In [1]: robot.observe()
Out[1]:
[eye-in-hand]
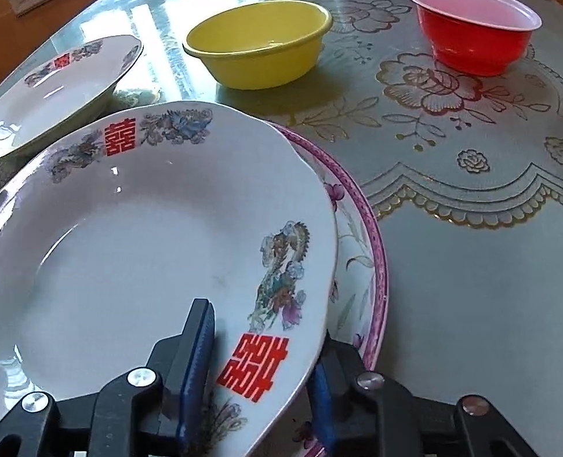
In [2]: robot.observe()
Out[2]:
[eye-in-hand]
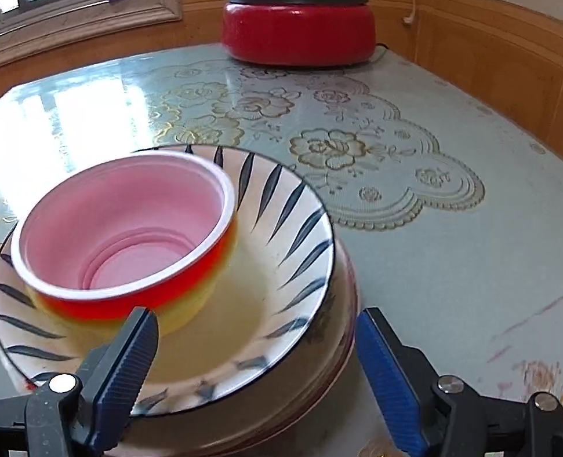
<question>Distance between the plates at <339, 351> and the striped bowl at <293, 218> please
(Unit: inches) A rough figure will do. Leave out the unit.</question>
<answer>3</answer>
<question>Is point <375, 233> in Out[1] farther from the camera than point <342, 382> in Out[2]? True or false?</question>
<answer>false</answer>
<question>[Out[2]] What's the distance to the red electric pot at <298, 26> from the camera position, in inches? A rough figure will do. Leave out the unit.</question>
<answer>22</answer>
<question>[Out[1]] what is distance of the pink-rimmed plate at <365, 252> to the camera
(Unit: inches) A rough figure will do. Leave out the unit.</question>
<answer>5</answer>
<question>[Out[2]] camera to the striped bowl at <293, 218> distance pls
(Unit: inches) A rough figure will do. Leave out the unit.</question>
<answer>8</answer>
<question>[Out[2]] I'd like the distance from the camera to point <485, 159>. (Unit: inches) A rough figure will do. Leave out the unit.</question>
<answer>15</answer>
